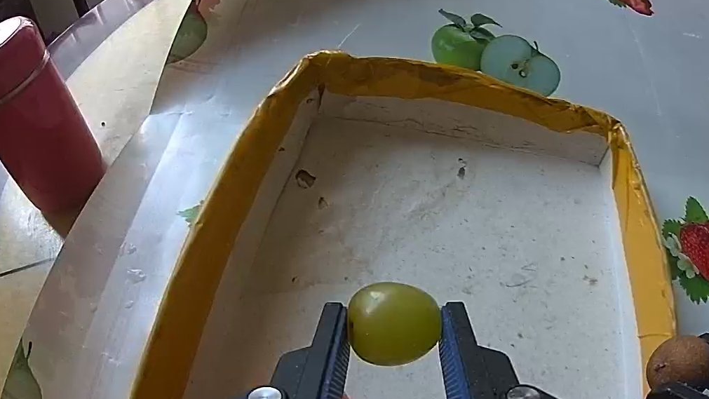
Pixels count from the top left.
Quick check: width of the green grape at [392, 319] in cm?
2.5
